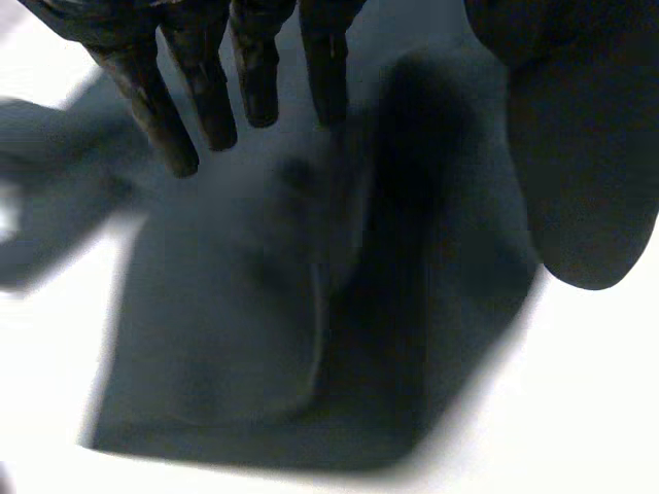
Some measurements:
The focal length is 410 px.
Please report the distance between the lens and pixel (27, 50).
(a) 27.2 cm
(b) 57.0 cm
(b)
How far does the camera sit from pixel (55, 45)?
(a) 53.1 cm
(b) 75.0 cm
(a)
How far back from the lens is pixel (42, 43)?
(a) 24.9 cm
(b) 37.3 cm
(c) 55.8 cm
(c)
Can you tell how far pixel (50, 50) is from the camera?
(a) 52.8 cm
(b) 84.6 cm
(a)
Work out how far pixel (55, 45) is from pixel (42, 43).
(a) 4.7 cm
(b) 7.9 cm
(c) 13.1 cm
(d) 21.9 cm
(a)
